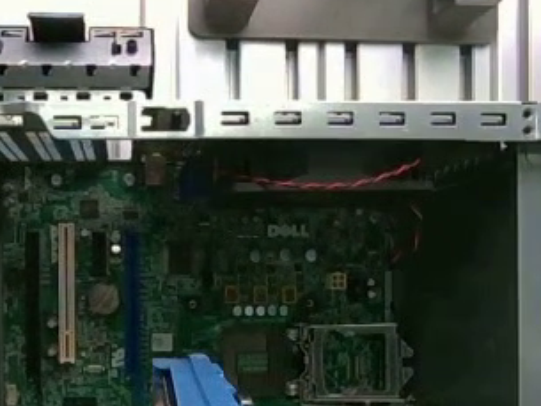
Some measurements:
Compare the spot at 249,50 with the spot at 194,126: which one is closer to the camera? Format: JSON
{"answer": "spot at 194,126"}
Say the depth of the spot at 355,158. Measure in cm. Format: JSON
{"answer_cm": 31.6}
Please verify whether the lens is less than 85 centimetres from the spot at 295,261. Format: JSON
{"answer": true}
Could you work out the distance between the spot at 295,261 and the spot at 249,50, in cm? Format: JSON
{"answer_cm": 14.3}
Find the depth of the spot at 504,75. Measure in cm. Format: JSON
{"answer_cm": 51.3}
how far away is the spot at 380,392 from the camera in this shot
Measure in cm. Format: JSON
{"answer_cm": 44.4}
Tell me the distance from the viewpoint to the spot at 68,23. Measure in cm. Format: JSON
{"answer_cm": 32.1}
